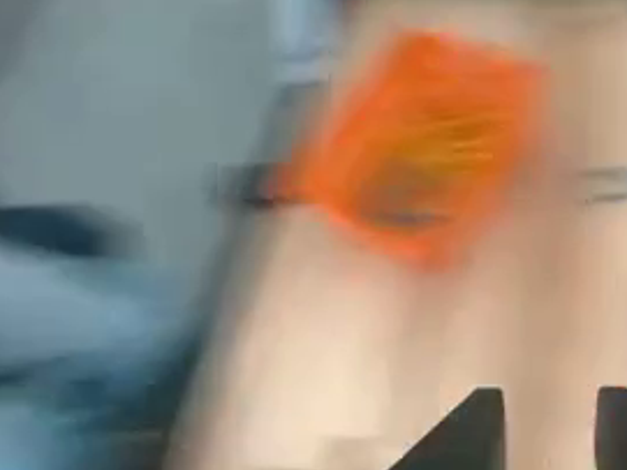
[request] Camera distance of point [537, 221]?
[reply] 482 mm
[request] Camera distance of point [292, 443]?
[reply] 467 mm
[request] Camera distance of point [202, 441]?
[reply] 489 mm
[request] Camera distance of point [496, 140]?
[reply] 482 mm
